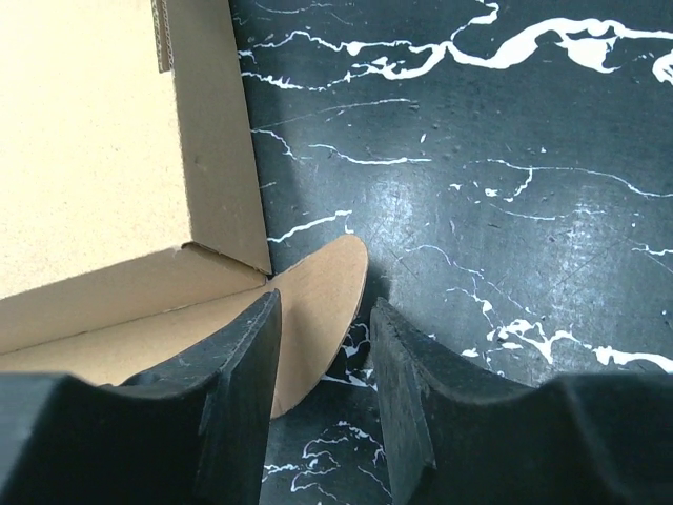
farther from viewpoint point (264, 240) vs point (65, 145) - Point (264, 240)
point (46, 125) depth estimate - 5.6 in
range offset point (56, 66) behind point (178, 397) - 3.8 in
